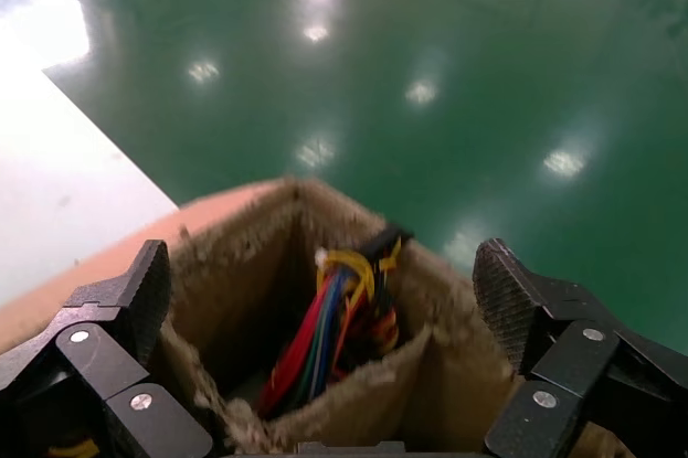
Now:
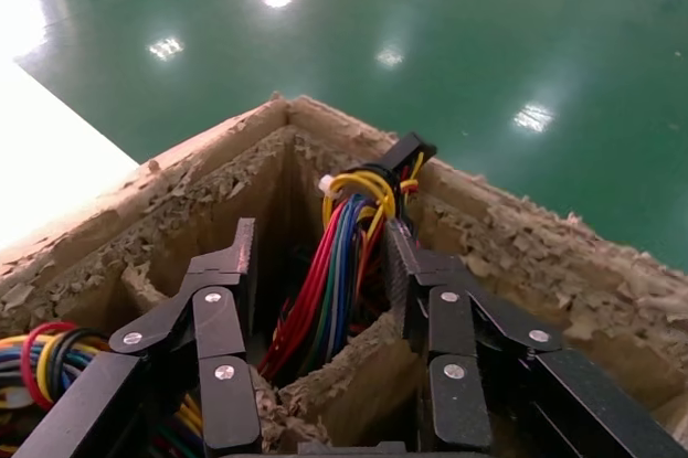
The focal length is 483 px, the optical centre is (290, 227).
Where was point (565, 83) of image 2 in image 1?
[593, 133]
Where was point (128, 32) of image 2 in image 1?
[169, 59]
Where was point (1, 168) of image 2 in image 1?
[44, 190]
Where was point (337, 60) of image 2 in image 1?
[367, 97]
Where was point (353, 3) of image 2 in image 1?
[387, 43]
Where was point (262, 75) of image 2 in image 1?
[293, 108]
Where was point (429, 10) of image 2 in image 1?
[460, 53]
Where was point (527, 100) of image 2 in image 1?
[552, 149]
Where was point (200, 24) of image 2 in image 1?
[238, 55]
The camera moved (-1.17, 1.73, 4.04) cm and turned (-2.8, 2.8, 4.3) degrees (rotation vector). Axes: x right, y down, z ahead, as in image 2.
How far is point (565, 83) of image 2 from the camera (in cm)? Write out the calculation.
Match in image 1: (593, 133)
Lens distortion: small
Corrected for the turn = (593, 133) rotated by (2.8, -2.8, -4.3) degrees = (556, 90)
Parallax in x = 556 - 565 = -9 px, too small to triangulate
Depth ~ 188.4 cm
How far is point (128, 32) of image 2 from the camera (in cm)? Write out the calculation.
Match in image 1: (169, 59)
Lens distortion: small
Corrected for the turn = (169, 59) rotated by (2.8, -2.8, -4.3) degrees = (127, 40)
Parallax in y = 40 - 32 = 8 px, too small to triangulate
Depth ~ 194.4 cm
